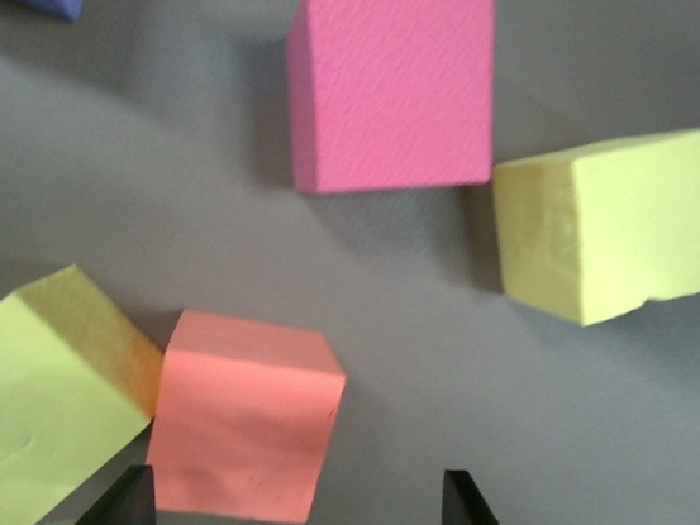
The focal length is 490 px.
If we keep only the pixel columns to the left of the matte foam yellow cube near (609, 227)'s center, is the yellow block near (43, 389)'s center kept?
yes
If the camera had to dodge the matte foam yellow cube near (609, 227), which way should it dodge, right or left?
left
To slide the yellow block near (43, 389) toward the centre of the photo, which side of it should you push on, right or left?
left
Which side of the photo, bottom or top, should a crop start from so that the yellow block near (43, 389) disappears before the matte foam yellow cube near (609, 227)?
bottom
